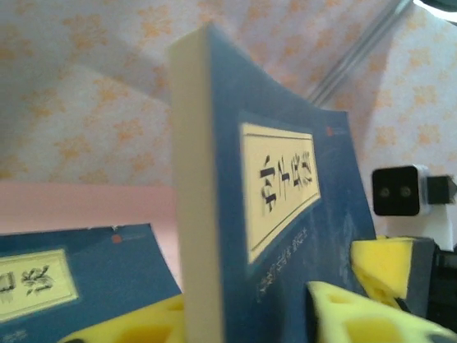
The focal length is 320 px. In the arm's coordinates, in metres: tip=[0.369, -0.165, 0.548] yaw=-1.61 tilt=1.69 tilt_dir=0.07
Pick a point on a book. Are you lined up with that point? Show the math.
Book: at (273, 208)
Going straight down, the gripper lands at: (263, 299)
Offset right in the image ≈ -0.014 m, ignoring height (the point only appears right of the landing spot because of the viewpoint)
Offset up in the image ≈ 0.004 m
Image right, in the arm's axes = (cos(yaw), sin(yaw)) = (cos(-1.61), sin(-1.61)) = (-0.039, -0.999)
Image up, in the arm's axes = (-sin(yaw), cos(yaw)) = (0.999, -0.039)
Move = offset right · image right + offset up · image up = -0.014 · (-0.039, -0.999) + 0.004 · (0.999, -0.039) = (0.005, 0.014) m
Target = tip + move = (0.369, -0.165) + (0.005, 0.014) = (0.374, -0.151) m
Length of the move = √(0.005² + 0.014²) = 0.015 m
Lined up (within 0.02 m)? 0.015 < 0.02, so yes
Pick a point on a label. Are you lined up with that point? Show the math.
Label: at (280, 174)
Going straight down, the gripper lands at: (263, 299)
Offset right in the image ≈ -0.017 m, ignoring height (the point only appears right of the landing spot because of the viewpoint)
Offset up in the image ≈ 0.015 m
Image right, in the arm's axes = (cos(yaw), sin(yaw)) = (cos(-1.61), sin(-1.61)) = (-0.039, -0.999)
Image up, in the arm's axes = (-sin(yaw), cos(yaw)) = (0.999, -0.039)
Move = offset right · image right + offset up · image up = -0.017 · (-0.039, -0.999) + 0.015 · (0.999, -0.039) = (0.016, 0.016) m
Target = tip + move = (0.369, -0.165) + (0.016, 0.016) = (0.385, -0.149) m
Length of the move = √(0.016² + 0.016²) = 0.023 m
Lined up (within 0.02 m)? 0.023 ≥ 0.02, so no
